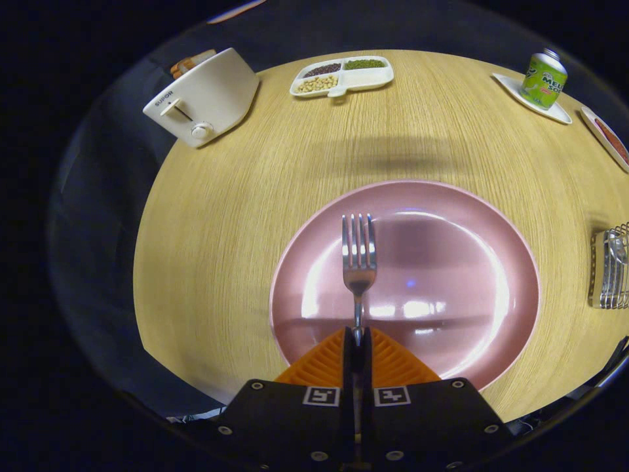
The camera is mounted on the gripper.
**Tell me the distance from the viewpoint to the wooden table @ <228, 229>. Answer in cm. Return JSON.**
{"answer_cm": 23.7}

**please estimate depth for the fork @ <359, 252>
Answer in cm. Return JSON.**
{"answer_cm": 15.4}

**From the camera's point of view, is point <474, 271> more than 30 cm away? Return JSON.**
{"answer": false}

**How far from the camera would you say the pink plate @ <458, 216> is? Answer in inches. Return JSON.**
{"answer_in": 5.5}

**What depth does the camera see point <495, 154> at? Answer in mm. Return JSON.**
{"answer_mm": 150}

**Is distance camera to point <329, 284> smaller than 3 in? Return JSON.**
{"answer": false}

